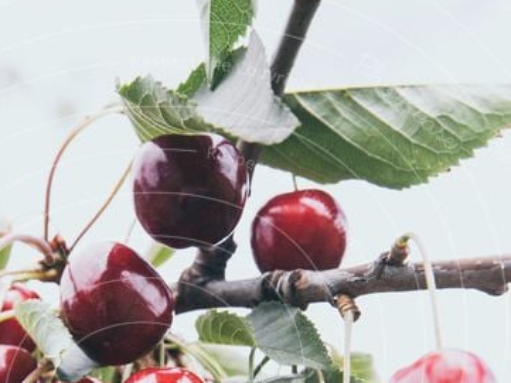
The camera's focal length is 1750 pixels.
Input: How far off is the cherry stem @ (62, 151) from whoever took this picture in inches?
Output: 14.3
